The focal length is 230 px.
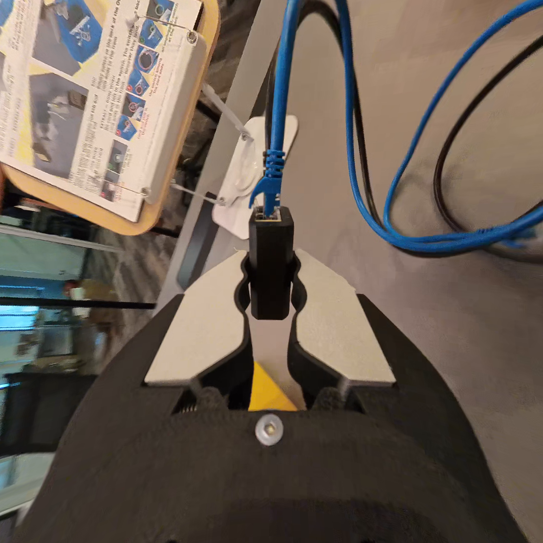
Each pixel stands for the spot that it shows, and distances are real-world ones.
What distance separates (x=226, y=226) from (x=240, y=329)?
1.388ft

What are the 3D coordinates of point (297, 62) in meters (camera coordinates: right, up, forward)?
(0.046, 0.368, 0.400)

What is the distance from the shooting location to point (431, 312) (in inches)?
8.49

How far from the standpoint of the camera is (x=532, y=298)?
173 mm

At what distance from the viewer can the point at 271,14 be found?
18.98 inches

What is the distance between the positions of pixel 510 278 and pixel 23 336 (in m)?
7.068

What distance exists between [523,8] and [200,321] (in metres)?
0.307

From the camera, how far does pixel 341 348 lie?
7.1cm

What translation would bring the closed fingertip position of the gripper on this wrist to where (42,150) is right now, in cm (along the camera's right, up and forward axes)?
(-32.2, 16.0, 17.8)

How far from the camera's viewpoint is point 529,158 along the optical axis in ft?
0.609

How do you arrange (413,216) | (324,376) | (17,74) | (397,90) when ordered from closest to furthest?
(324,376) < (413,216) < (397,90) < (17,74)

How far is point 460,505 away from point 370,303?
5.7 centimetres

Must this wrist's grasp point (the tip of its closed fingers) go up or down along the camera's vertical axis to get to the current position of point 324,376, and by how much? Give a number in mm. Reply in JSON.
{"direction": "down", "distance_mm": 40}

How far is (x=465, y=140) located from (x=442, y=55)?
107mm

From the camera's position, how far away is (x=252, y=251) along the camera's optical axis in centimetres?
10.7

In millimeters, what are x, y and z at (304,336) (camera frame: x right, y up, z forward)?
(11, -21, 74)

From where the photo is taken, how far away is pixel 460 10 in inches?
9.31

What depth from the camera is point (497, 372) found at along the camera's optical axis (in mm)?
180

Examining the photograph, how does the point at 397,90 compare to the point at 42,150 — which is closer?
the point at 397,90

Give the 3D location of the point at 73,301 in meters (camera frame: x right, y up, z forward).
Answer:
(-1.288, -0.198, 1.481)

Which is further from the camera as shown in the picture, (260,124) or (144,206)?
(260,124)

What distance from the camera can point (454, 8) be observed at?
0.241 meters

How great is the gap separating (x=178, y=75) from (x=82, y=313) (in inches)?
163.15

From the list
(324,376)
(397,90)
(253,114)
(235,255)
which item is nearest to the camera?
(324,376)

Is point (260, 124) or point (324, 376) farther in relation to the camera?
point (260, 124)

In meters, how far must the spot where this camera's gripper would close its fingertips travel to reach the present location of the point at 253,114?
0.459

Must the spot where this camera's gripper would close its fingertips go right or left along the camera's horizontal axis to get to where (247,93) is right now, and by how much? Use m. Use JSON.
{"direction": "left", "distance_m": 0.052}
